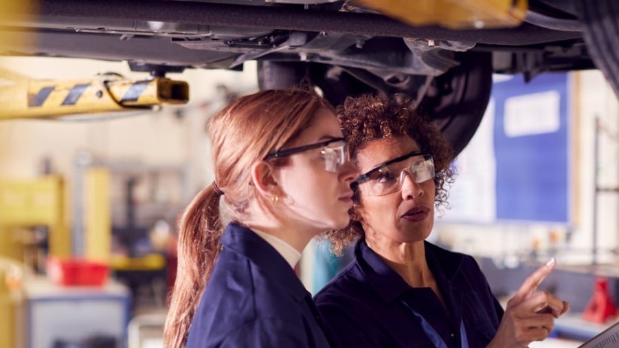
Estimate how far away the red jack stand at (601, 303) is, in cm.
456.6
